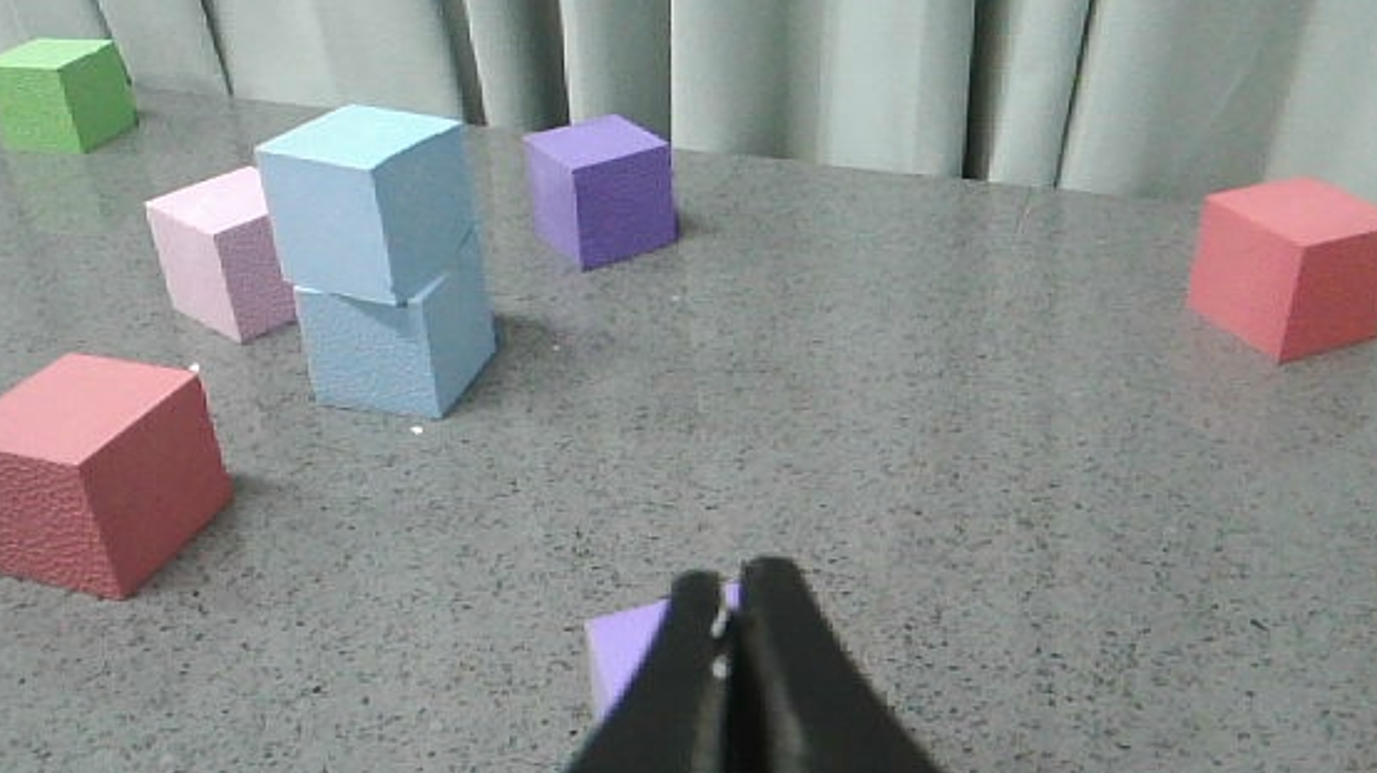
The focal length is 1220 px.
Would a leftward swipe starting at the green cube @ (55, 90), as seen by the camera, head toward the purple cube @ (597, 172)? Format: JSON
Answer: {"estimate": "no"}
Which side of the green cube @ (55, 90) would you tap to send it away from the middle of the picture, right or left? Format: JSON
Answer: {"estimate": "right"}
